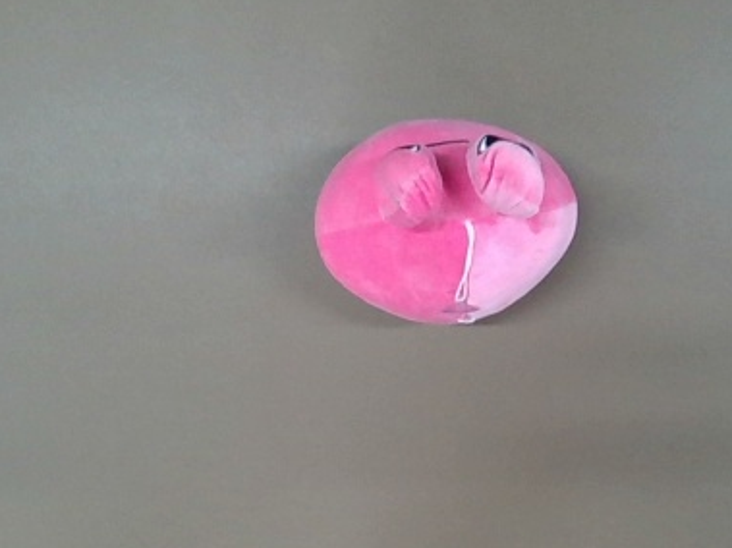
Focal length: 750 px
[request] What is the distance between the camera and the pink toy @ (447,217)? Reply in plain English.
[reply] In camera coordinates, the pink toy @ (447,217) has a depth of 0.489 m.
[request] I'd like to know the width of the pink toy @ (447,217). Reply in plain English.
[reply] The estimated width of the pink toy @ (447,217) is 0.177 m.
